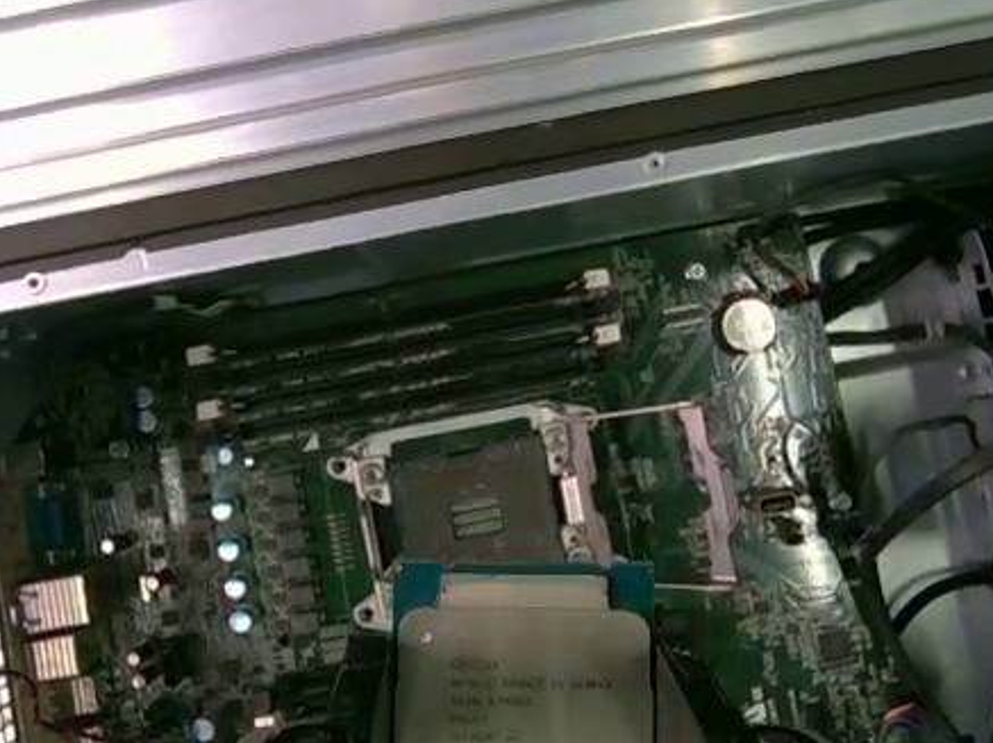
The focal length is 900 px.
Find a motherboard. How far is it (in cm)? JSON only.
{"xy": [242, 455], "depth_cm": 33.8}
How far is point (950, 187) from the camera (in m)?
0.341
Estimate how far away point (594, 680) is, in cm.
14.5
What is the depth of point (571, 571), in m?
0.155
